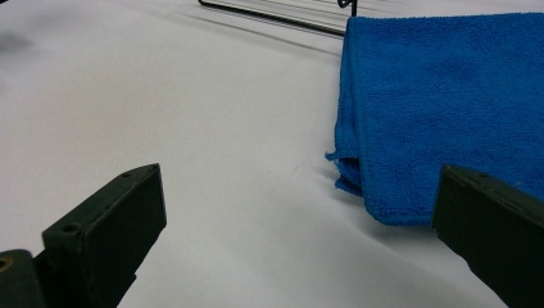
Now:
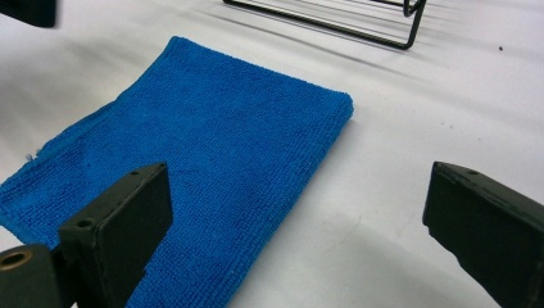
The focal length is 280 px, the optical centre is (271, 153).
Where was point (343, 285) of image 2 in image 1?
[279, 215]
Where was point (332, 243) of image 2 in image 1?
[274, 186]
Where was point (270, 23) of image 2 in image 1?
[239, 21]
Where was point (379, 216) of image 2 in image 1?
[312, 164]
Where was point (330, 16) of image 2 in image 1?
[291, 12]
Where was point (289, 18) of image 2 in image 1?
[256, 16]
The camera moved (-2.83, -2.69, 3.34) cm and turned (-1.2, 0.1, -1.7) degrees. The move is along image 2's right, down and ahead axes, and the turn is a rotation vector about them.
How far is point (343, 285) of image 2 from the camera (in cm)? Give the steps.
Same point in image 1: (279, 215)
Lens distortion: small
Without the rotation = (279, 215) rotated by (1.2, -0.1, 1.7) degrees = (277, 209)
Shift in y = 209 - 285 = -76 px
Pixels from centre = 209 - 153 = 56 px
Depth = (focal length × move down - pixels from centre × move ahead) / shift = (280 × (-2.69) - 56 × 3.34) / (-76) = (-753.2 - 187.04) / (-76) = -940.24 / (-76) = 12.4 cm
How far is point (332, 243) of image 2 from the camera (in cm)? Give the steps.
Same point in image 1: (274, 186)
Lens distortion: small
Without the rotation = (274, 186) rotated by (1.2, -0.1, 1.7) degrees = (273, 180)
Shift in y = 180 - 243 = -63 px
Pixels from centre = 180 - 153 = 27 px
Depth = (focal length × move down - pixels from centre × move ahead) / shift = (280 × (-2.69) - 27 × 3.34) / (-63) = (-753.2 - 90.18) / (-63) = -843.38 / (-63) = 13.4 cm
